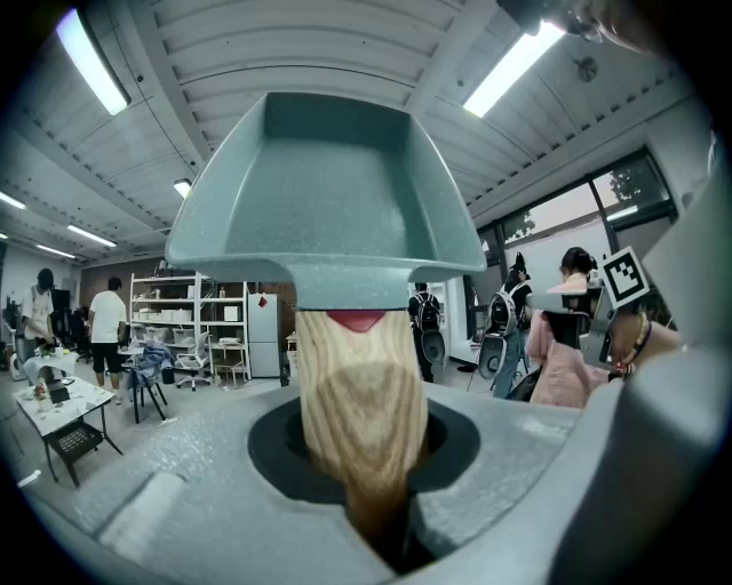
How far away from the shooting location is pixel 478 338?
10.101ft

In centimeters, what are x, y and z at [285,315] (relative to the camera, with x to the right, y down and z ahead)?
(-165.1, 56.8, 345.5)

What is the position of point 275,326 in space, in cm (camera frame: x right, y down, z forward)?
(-156.6, 65.9, 283.8)

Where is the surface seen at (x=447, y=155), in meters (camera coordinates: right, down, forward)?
(1.007, -1.596, 1.643)

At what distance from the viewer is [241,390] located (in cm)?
216.0

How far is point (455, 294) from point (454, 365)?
1.445 metres

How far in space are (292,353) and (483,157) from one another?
4010mm

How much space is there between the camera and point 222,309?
10.143 ft

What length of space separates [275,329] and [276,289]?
99.7 centimetres

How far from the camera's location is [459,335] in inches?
126.67

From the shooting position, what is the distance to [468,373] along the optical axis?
256.4cm

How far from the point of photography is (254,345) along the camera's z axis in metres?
2.711

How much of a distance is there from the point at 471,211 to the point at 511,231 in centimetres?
78.1

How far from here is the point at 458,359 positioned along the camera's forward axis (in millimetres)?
3215

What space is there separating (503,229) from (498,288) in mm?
1080

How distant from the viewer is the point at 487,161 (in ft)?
5.332

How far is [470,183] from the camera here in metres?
2.097
